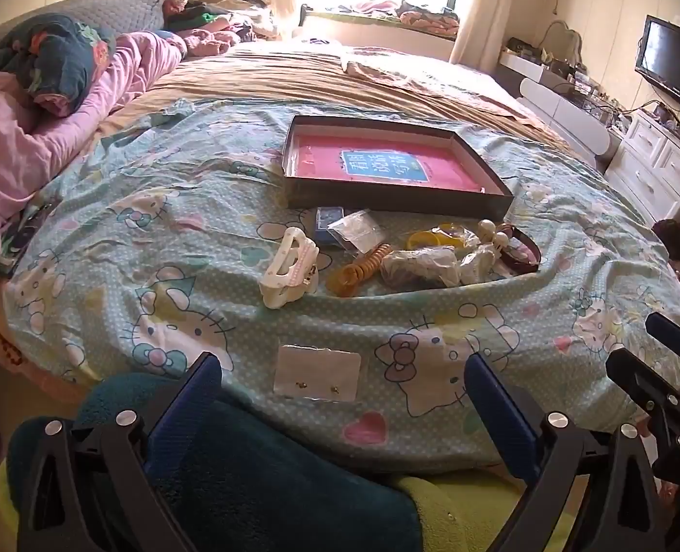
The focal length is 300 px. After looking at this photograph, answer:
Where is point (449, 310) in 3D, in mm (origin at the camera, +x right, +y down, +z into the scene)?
(98, 31, 255)

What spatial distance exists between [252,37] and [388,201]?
2.107m

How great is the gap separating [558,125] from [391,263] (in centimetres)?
208.7

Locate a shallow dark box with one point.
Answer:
(497, 192)

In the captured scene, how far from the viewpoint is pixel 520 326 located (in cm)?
25.4

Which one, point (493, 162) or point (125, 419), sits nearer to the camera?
point (125, 419)

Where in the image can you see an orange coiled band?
(361, 269)

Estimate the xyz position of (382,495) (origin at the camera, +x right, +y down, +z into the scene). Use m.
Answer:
(0.028, 0.144, 0.156)

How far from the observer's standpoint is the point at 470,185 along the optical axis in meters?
0.421

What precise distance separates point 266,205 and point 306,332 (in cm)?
17.9

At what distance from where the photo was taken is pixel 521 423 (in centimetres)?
6.6

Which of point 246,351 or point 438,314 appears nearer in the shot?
point 246,351

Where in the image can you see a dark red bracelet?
(524, 252)

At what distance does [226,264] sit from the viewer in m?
0.258

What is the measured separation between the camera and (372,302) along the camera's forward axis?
0.246 metres

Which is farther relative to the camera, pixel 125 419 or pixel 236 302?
pixel 236 302

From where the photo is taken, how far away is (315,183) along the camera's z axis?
31.5 centimetres

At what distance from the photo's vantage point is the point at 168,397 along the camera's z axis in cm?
7.7

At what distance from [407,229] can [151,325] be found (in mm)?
286

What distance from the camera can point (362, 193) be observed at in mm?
328
